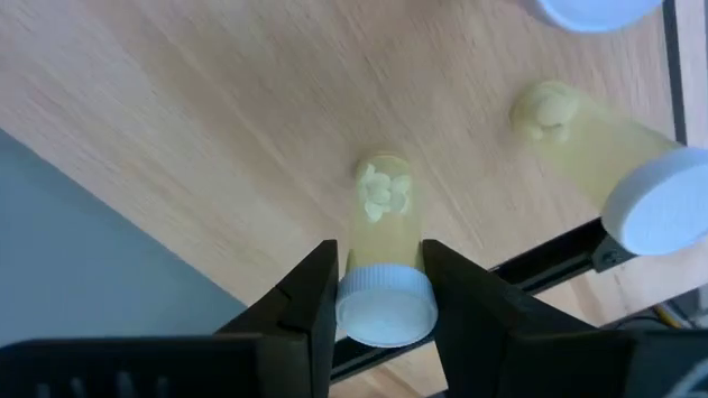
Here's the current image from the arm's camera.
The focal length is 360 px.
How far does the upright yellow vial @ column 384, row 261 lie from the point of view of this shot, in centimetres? about 9.2 centimetres
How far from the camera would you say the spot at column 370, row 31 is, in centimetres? about 10.9 centimetres
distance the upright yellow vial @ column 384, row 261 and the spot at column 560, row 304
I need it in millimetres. about 239 millimetres
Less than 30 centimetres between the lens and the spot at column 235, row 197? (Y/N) Y
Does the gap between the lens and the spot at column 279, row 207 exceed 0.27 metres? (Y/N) N
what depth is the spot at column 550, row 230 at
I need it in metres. about 0.164 metres
